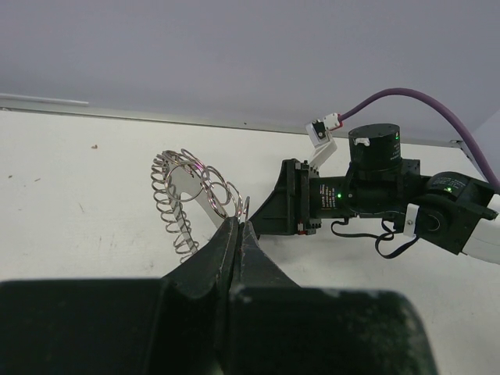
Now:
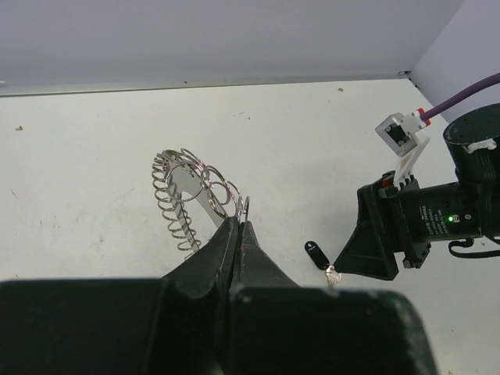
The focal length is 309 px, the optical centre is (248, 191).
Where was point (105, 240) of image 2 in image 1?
[155, 265]
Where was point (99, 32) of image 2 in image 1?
[179, 70]
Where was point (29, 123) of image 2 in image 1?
[103, 142]
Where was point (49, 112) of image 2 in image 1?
[121, 135]
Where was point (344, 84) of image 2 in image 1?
hidden
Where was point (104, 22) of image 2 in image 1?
[186, 62]
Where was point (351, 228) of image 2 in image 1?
hidden
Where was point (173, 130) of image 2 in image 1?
[230, 168]
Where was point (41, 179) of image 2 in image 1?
[106, 196]
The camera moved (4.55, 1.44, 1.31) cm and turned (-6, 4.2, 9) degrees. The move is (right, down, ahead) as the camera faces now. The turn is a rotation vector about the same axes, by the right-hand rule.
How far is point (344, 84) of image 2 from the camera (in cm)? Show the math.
Match in image 1: hidden, so can't triangulate
Estimated depth ~ 74.0 cm
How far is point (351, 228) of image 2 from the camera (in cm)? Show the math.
Match in image 1: hidden, so can't triangulate
Estimated depth ~ 50.4 cm
